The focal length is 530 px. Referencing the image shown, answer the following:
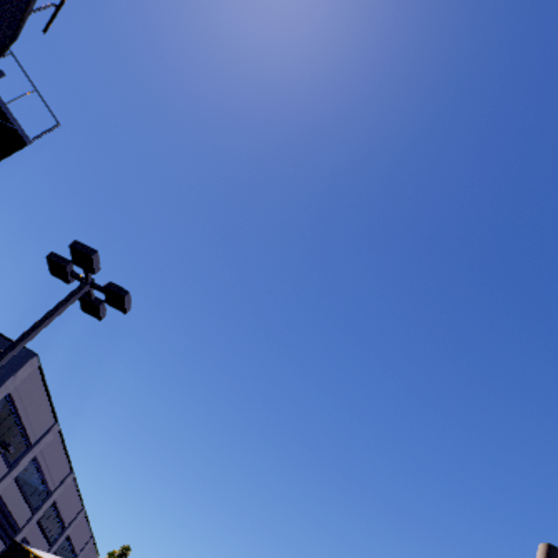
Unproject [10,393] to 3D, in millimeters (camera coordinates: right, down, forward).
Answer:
(-15627, 6954, 30637)

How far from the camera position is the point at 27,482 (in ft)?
120

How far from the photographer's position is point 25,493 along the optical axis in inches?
1453

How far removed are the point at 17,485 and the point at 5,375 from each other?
425 inches

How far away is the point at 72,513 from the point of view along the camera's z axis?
46.1 metres

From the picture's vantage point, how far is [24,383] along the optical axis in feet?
103

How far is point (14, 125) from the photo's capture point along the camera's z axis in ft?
43.5

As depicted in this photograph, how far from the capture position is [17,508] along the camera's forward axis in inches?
1445

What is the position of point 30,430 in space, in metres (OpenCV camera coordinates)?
(-16.28, 10.21, 34.15)

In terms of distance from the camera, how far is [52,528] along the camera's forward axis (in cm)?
4381

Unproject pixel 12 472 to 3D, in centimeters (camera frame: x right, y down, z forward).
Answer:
(-1746, 1290, 3375)

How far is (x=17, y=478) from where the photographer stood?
3504 cm

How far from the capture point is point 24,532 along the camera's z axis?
127 ft
